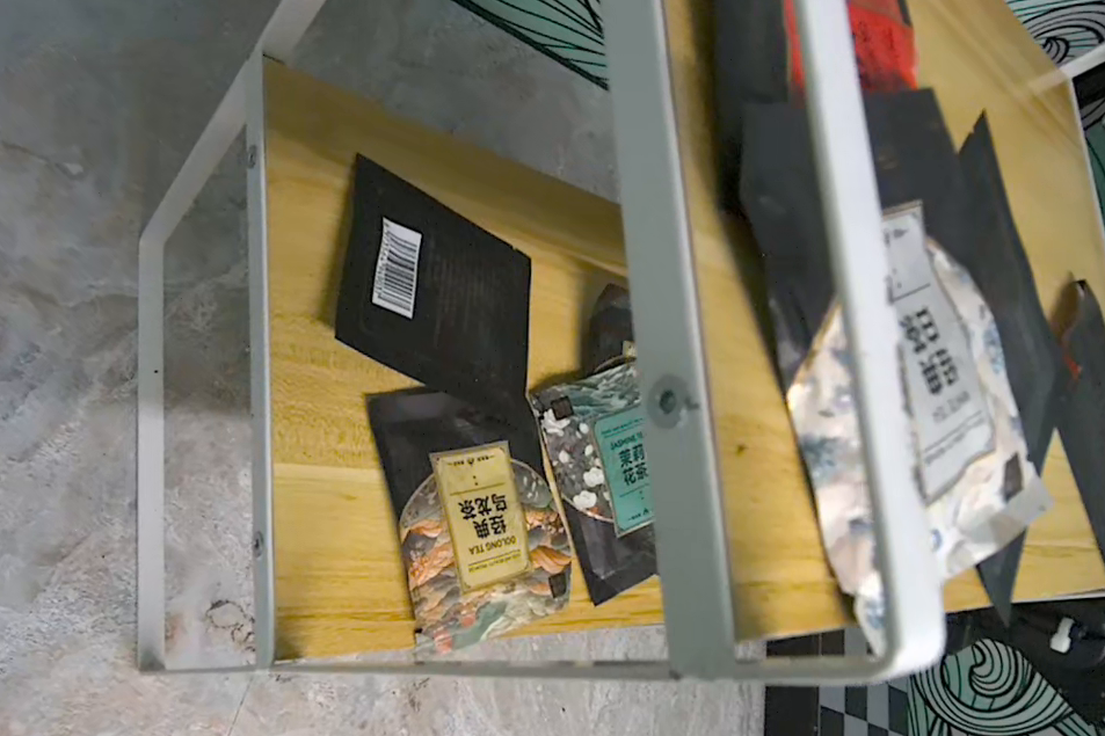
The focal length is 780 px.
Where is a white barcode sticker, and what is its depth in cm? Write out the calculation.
Location: (404, 246)
Opposite edges: (391, 311), (403, 227)
Span in the image = √((403 − 391)² + (311 − 227)²) = 85 px
Actual span ≈ 3.4 cm
Depth = focal length × actual span / span in the image = 780 × 3.4 / 85 = 31.2 cm
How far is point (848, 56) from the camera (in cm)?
10.9
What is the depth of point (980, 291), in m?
0.171
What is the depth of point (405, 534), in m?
0.280
